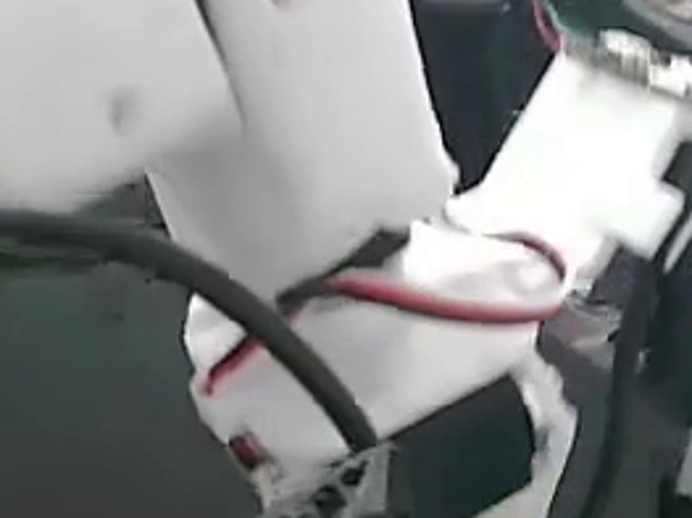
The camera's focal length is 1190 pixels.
* **measured depth of the surface at (46,503):** 51.6 cm
* **the surface at (53,482) depth estimate:** 53.0 cm
* **distance from camera to the surface at (135,400):** 58.9 cm
* **Euclidean the surface at (227,506)–the surface at (130,443):** 6.7 cm
* **the surface at (14,414) range from camera:** 57.9 cm
* **the surface at (69,382) or the surface at (227,506) farther away:** the surface at (69,382)
* **spatial distance the surface at (135,400) to the surface at (14,414):** 5.3 cm
* **the surface at (130,443) camera depth:** 55.6 cm
